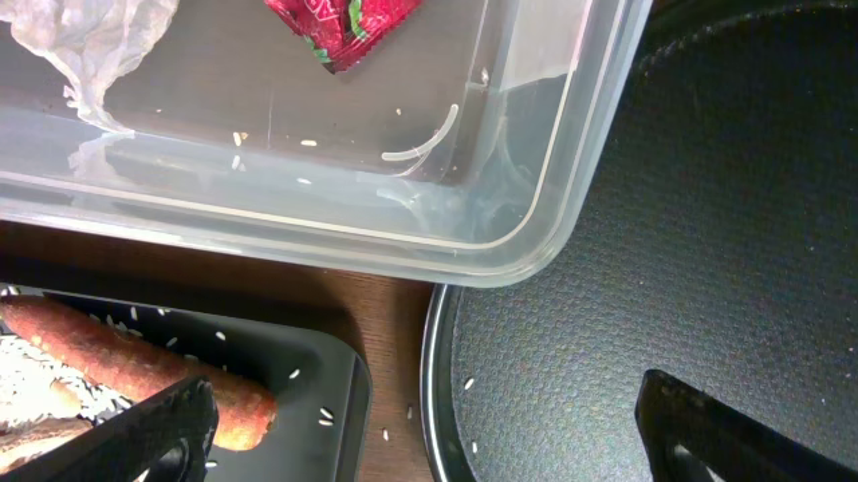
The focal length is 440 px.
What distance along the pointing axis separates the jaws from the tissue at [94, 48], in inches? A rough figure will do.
roughly 4 inches
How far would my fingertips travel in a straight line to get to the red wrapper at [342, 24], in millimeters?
roughly 140 millimeters
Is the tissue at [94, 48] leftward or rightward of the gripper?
left
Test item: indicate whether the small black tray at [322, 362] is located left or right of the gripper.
left
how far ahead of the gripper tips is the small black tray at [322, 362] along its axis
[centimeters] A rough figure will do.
roughly 9 centimeters
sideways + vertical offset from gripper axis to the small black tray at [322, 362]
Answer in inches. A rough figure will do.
left by 2 inches / down by 3 inches
